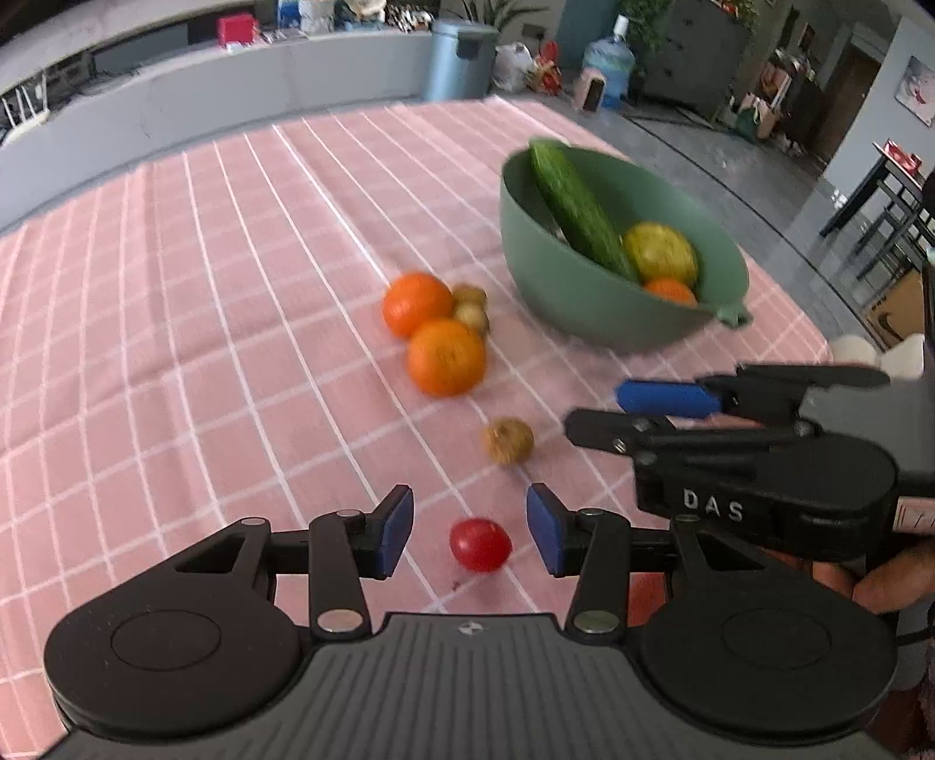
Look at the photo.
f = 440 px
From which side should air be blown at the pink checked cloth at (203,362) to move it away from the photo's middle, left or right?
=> Right.
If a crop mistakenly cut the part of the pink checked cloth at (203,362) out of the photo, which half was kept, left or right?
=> Right.
